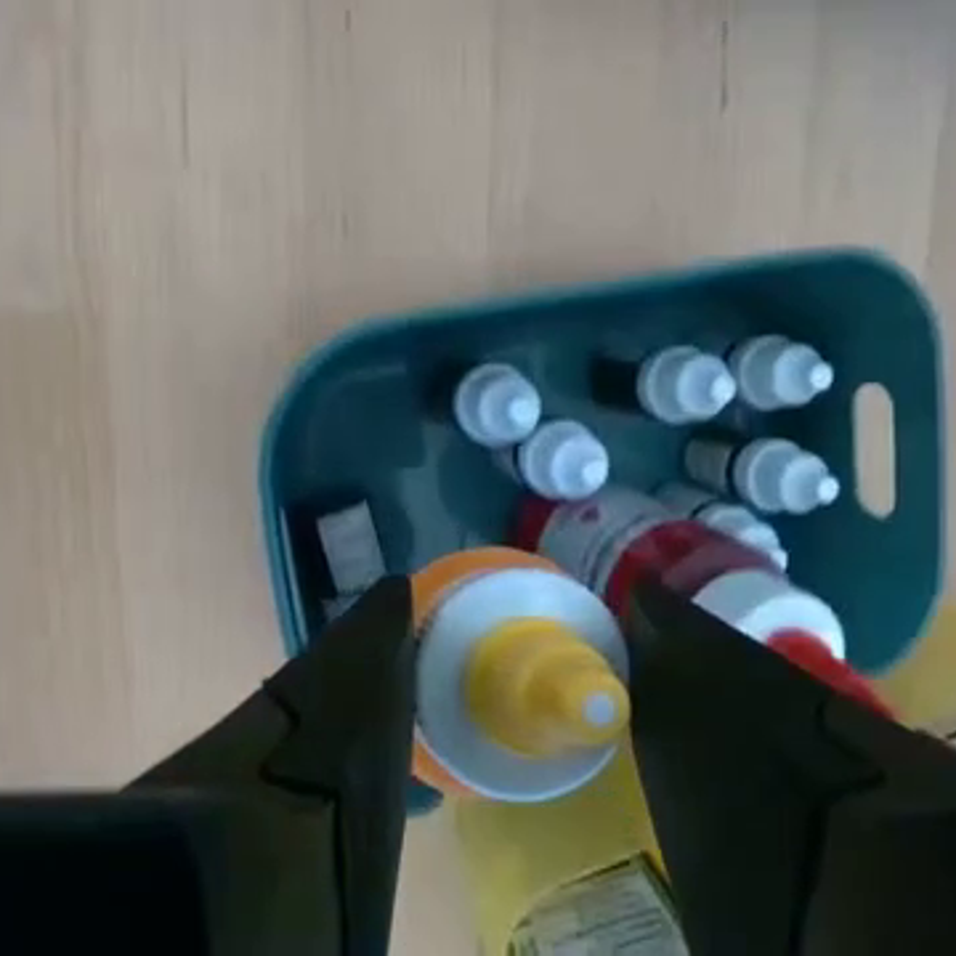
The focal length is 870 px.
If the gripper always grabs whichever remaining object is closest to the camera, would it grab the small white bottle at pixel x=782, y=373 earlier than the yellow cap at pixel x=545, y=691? no
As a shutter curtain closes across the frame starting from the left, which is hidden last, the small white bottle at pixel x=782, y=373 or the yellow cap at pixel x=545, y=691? the small white bottle
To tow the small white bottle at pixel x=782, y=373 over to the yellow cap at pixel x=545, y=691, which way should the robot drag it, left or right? left
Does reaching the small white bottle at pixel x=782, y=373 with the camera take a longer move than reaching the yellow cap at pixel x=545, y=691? yes
